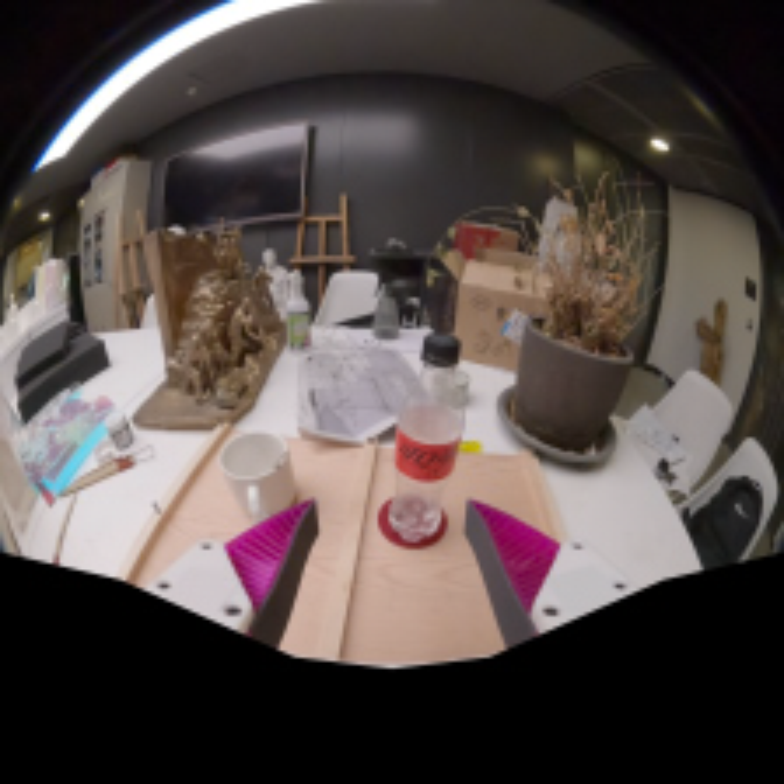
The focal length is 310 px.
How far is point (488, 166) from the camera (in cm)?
185.3
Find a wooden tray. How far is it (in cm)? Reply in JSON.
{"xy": [362, 596], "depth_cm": 27.0}
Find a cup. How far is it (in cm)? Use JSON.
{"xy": [257, 467], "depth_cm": 38.7}
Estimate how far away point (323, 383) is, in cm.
65.2
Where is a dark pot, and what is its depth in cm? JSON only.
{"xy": [565, 397], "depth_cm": 43.6}
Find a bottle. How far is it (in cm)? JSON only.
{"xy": [432, 421], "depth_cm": 24.8}
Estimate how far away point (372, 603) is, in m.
0.263
